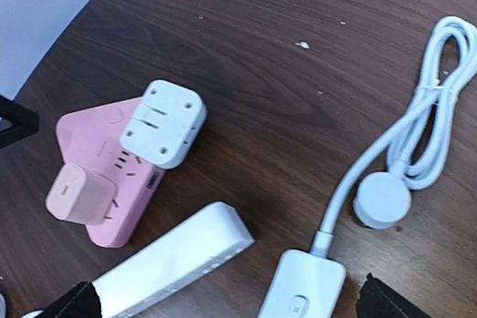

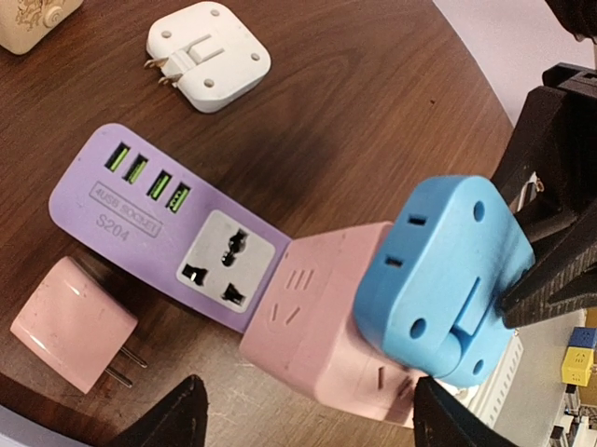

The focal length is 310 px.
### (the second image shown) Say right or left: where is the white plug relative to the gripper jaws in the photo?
left

